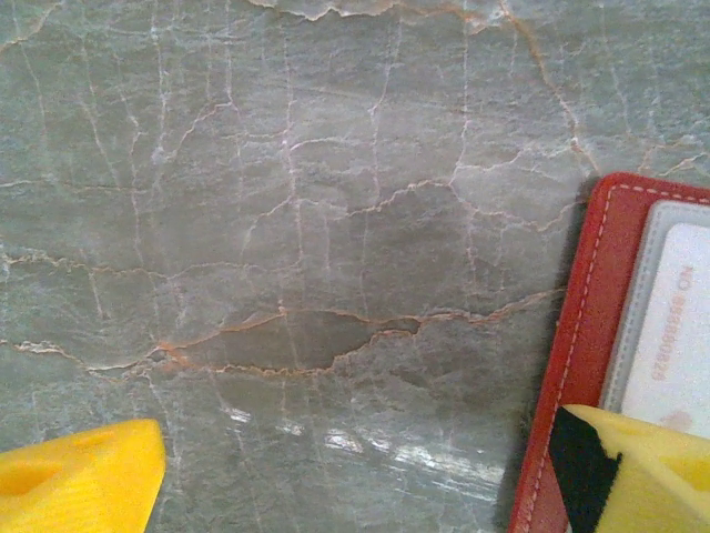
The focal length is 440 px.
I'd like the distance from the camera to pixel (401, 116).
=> About 11.1 centimeters
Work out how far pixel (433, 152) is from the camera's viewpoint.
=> About 11.1 centimeters
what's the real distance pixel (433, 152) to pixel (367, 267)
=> About 3.4 centimeters
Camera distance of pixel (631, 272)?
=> About 10.3 centimeters
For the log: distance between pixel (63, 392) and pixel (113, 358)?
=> About 2.0 centimeters
